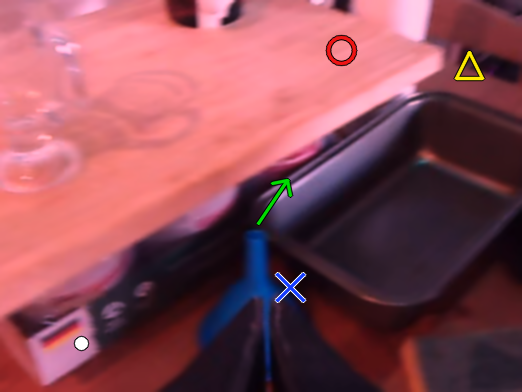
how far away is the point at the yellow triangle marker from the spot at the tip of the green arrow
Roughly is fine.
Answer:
454 mm
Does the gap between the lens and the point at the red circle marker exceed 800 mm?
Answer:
nope
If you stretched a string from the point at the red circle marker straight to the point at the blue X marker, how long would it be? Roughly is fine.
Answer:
202 mm
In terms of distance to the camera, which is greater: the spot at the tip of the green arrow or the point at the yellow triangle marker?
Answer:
the point at the yellow triangle marker
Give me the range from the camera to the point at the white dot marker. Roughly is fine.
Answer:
404 mm
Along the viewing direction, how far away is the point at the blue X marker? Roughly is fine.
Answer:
487 mm
